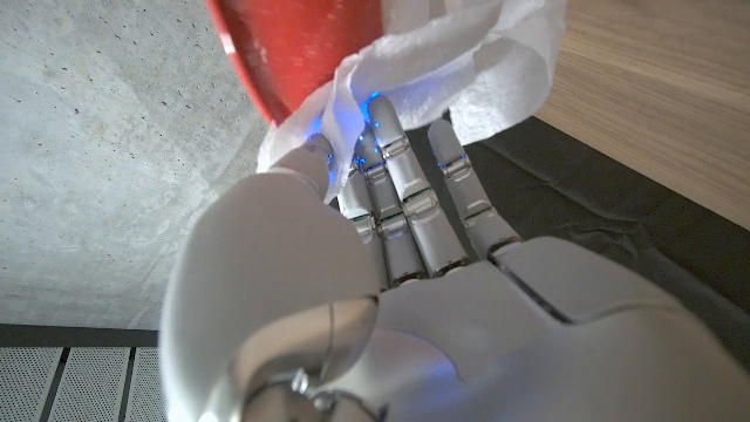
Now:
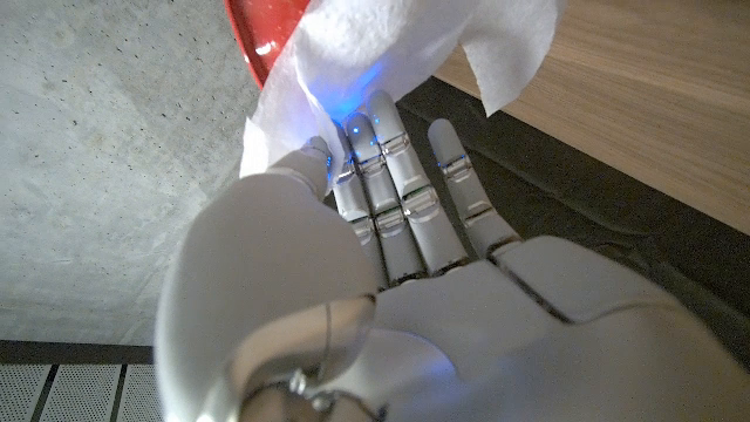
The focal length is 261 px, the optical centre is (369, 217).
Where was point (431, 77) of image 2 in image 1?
hidden
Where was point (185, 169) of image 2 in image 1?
[187, 157]
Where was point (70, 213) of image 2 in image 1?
[75, 202]
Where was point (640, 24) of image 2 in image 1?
[634, 16]
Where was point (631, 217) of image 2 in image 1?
[622, 204]
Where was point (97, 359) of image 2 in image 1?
[107, 342]
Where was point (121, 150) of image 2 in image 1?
[123, 138]
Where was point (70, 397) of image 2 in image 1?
[83, 378]
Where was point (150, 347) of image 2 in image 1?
[157, 331]
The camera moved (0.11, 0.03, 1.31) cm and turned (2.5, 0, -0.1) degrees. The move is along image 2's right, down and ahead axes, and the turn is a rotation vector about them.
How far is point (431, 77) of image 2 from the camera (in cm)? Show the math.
Match in image 1: hidden, so can't triangulate
Depth ≈ 71.3 cm
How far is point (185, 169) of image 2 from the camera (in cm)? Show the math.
Match in image 1: (187, 157)
Lens distortion: small
With the camera's turn undone = (187, 157) rotated by (-2.5, 0, 0.1) degrees = (189, 169)
Shift in x = 189 - 185 = 4 px, too small to triangulate
Depth ≈ 83.2 cm
